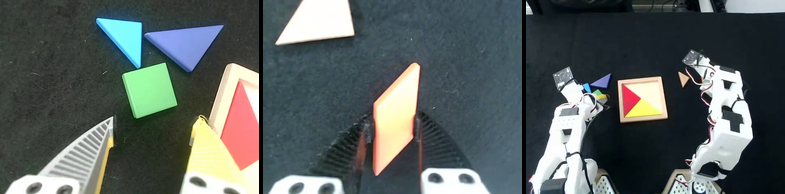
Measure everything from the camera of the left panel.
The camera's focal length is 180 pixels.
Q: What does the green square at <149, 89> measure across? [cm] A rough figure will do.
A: About 4 cm
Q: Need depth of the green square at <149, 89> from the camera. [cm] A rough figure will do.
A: About 14 cm
